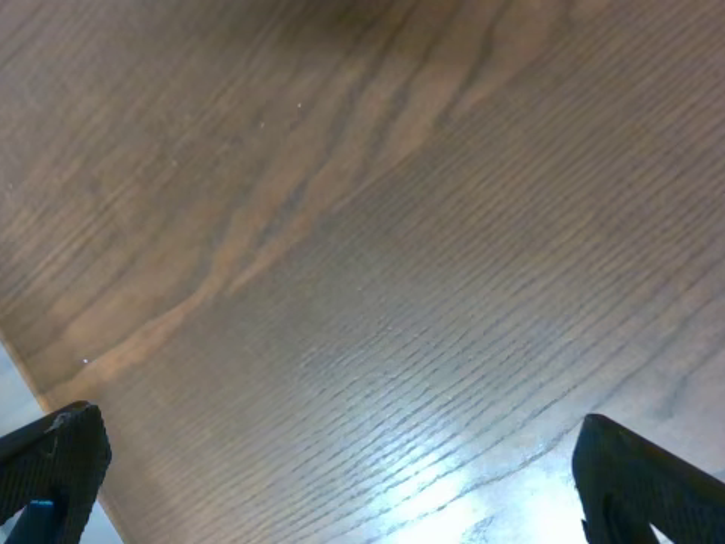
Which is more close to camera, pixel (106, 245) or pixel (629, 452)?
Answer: It's pixel (629, 452).
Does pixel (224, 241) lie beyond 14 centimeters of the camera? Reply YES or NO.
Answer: YES
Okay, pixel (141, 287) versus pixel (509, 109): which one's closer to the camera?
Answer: Should be pixel (509, 109).
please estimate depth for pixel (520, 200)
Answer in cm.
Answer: The depth is 24.5 centimeters.
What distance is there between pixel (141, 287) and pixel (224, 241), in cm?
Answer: Just about 6.0 centimeters.
